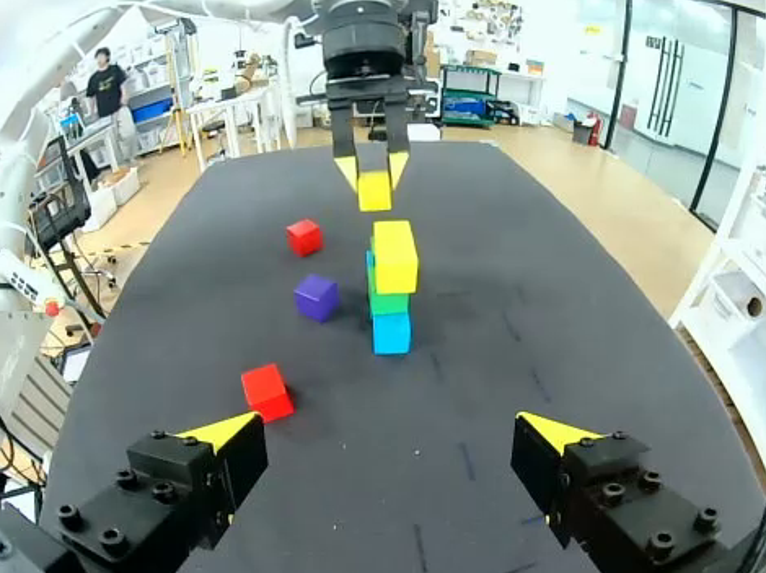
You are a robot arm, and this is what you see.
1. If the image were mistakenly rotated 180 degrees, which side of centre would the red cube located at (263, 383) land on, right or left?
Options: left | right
right
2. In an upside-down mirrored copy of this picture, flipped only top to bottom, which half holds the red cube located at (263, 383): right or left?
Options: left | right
left
